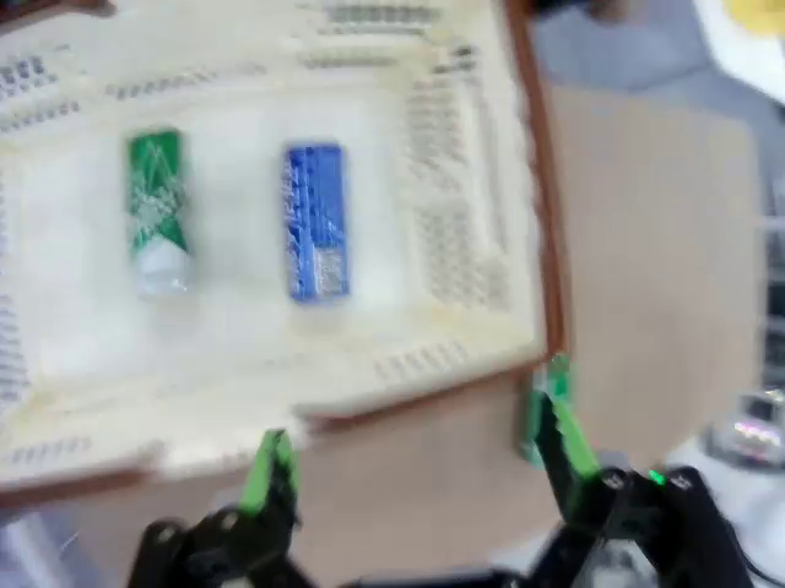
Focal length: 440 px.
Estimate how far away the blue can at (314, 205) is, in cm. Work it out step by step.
True size ≈ 13.7 cm
Endpoints: (313, 142), (318, 303)
Size in the image = √((318 - 313)² + (303 - 142)²) = 161 px
Depth = focal length · true size / size in the image = 440 · 13.7 / 161 = 37.4 cm
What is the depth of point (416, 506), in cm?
45.8
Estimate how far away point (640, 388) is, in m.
0.586
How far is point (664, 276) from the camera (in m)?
0.583
